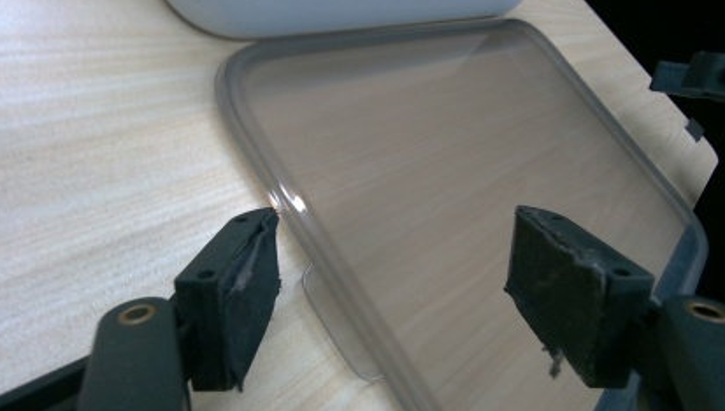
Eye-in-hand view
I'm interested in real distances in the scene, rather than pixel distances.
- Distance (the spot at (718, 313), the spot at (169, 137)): 0.15 metres
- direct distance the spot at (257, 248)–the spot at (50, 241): 0.07 metres
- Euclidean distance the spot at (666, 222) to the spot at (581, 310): 0.32 metres
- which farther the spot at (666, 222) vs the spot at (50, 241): the spot at (666, 222)
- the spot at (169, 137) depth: 0.14 metres
